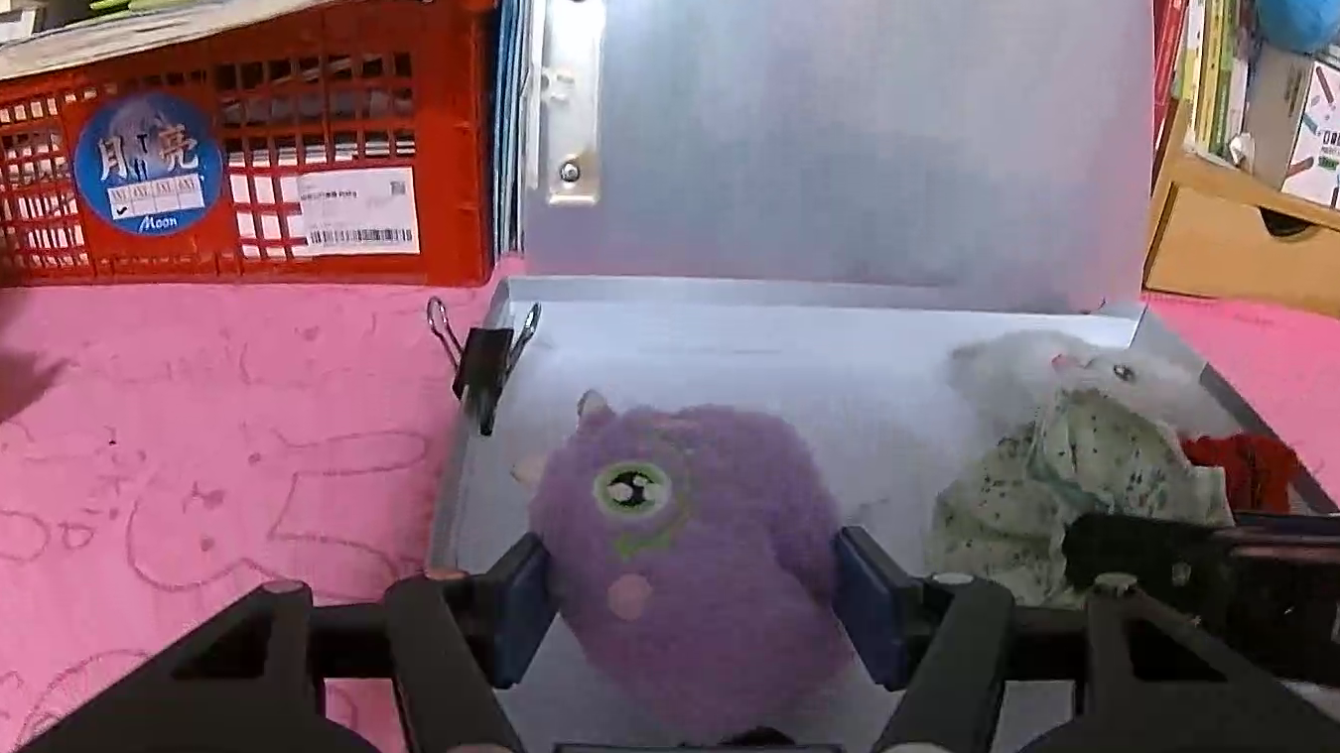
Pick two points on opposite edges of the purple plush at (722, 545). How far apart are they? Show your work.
True size ≈ 5.5 cm
Opposite edges: (555, 598), (835, 510)
Apparent size = √((835 − 555)² + (598 − 510)²) = 294 px
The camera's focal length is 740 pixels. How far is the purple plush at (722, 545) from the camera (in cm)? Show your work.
Distance = focal length × true size / apparent size = 740 × 5.5 / 294 = 13.8 cm
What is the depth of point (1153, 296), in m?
0.39
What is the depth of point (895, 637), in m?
0.10
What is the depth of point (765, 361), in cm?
28.4
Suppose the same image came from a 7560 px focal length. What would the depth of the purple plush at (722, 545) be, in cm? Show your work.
Distance = focal length × true size / apparent size = 7560 × 5.5 / 294 = 141.4 cm
